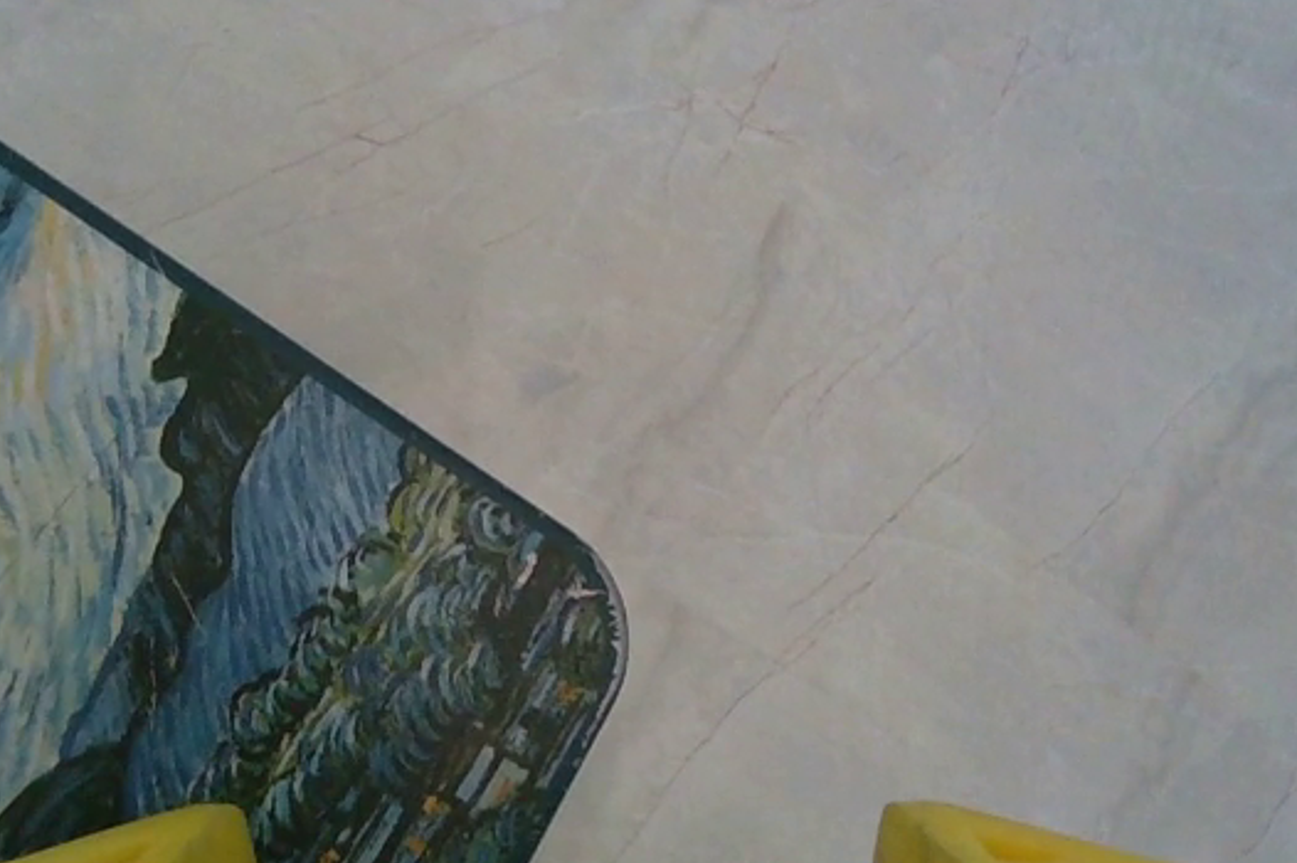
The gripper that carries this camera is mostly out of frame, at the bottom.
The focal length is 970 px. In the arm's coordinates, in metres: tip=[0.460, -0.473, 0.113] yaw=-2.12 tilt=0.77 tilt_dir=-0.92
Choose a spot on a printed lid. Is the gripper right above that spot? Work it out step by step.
Printed lid: at (149, 634)
Where the gripper would land: (523, 842)
Error right in the image ≈ -0.039 m
Error up in the image ≈ 0.021 m
Image right, in the arm's axes = (cos(yaw), sin(yaw)) = (cos(-2.12), sin(-2.12)) = (-0.522, -0.853)
Image up, in the arm's axes = (-sin(yaw), cos(yaw)) = (0.853, -0.522)
Move = error right * image right + error up * image up = -0.039 * (-0.522, -0.853) + 0.021 * (0.853, -0.522) = (0.038, 0.022) m
Goal = tip + move = (0.460, -0.473) + (0.038, 0.022) = (0.498, -0.451) m
Length of the move = sqrt(0.038^2 + 0.022^2) = 0.044 m
Lined up (within 0.02 m)? 0.044 >= 0.02, so no
